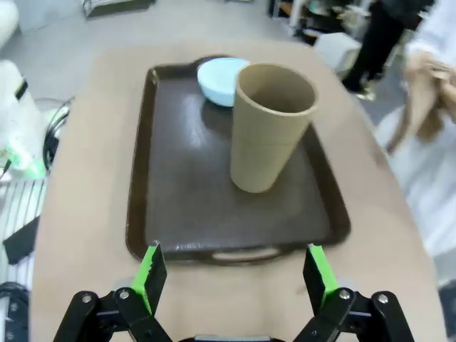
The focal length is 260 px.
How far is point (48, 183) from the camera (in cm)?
34.1
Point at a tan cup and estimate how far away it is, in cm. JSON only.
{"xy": [271, 127], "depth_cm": 23.6}
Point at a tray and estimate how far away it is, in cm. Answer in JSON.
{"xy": [185, 184], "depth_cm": 35.6}
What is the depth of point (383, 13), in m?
1.388
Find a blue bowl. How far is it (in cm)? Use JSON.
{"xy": [221, 79], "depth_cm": 43.7}
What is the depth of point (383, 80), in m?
2.251
